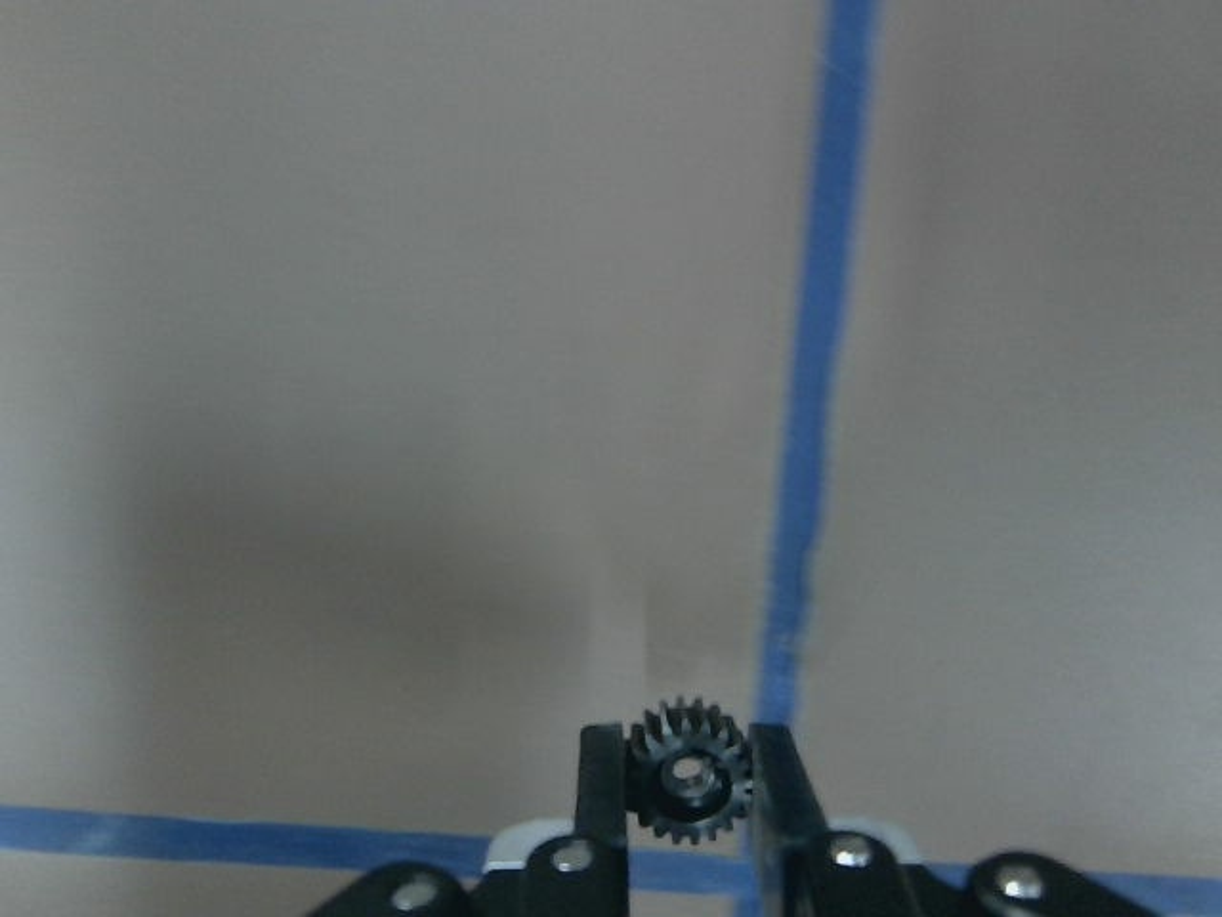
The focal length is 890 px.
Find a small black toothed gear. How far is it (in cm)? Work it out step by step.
Location: (690, 755)
Edges: (629, 773), (749, 768)
Span in the image = sqrt((749 - 629)^2 + (773 - 768)^2) = 120 px
True span: about 1.9 cm
Distance from the camera = focal length * true span / span in the image = 890 * 1.9 / 120 = 14.1 cm
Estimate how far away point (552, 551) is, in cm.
18.0
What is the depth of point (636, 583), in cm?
18.2
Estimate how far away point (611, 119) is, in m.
0.17
